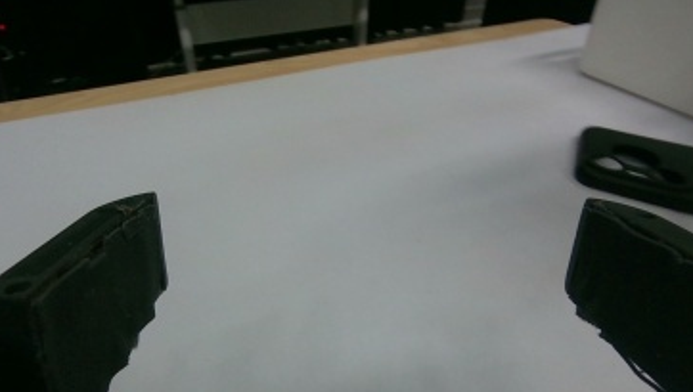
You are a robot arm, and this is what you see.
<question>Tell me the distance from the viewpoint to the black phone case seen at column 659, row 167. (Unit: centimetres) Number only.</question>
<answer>28.2</answer>
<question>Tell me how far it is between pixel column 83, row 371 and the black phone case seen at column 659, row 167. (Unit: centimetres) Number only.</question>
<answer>33.4</answer>
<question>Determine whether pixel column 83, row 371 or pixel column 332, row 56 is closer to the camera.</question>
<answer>pixel column 83, row 371</answer>
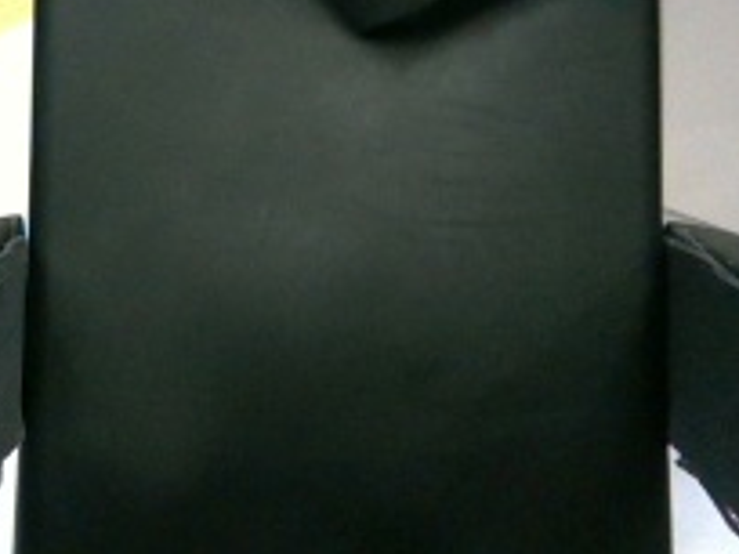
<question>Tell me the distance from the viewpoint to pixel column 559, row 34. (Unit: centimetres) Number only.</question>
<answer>9.1</answer>
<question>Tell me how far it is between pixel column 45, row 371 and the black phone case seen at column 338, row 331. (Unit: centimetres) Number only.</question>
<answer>3.3</answer>
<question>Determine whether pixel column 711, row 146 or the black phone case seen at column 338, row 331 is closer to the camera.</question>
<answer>black phone case seen at column 338, row 331</answer>
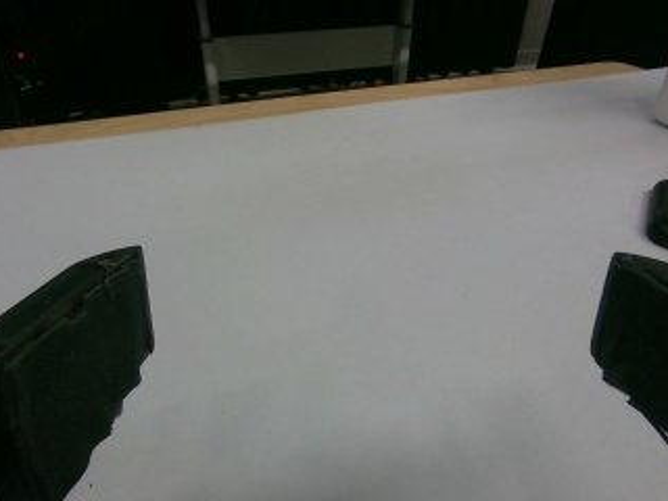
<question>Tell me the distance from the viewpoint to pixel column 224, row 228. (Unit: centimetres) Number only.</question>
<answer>26.5</answer>
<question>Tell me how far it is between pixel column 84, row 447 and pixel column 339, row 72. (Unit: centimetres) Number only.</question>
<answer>192.8</answer>
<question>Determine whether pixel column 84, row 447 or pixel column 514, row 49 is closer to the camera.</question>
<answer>pixel column 84, row 447</answer>
